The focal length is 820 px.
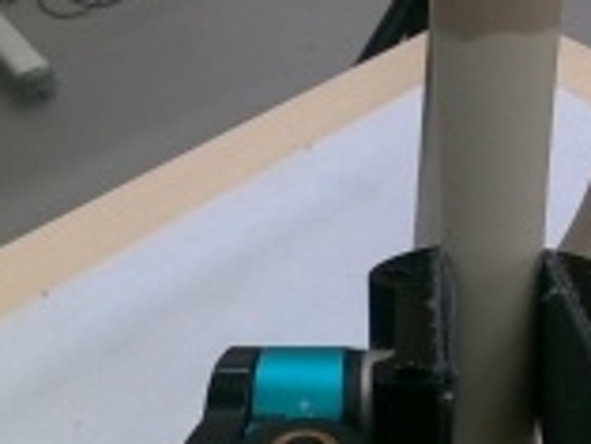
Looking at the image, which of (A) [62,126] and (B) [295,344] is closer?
(B) [295,344]

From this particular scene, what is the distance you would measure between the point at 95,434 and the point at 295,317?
12.1cm

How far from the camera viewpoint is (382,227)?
0.517 meters

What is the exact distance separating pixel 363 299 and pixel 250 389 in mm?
388

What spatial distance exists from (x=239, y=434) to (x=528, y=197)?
4.3cm

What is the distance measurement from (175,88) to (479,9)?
175.1cm

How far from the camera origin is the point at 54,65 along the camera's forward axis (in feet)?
6.170

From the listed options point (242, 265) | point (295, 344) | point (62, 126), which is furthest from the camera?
point (62, 126)

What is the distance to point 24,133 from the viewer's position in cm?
170.2

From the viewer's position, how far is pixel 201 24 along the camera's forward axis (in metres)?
1.995

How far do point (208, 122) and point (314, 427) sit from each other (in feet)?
5.444

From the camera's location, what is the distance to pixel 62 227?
546 mm

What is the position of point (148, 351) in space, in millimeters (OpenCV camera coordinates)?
(-77, 71, 452)

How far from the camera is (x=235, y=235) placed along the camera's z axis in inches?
20.40

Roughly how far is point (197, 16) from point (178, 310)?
5.404 feet

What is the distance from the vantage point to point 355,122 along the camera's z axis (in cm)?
60.1

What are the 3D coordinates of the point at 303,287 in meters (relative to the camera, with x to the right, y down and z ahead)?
(0.006, 0.039, 0.481)

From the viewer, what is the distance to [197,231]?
52.1cm

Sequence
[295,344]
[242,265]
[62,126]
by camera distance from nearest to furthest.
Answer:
[295,344]
[242,265]
[62,126]

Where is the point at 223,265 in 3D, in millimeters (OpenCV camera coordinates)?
(-41, 27, 498)

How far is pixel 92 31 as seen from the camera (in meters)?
1.983
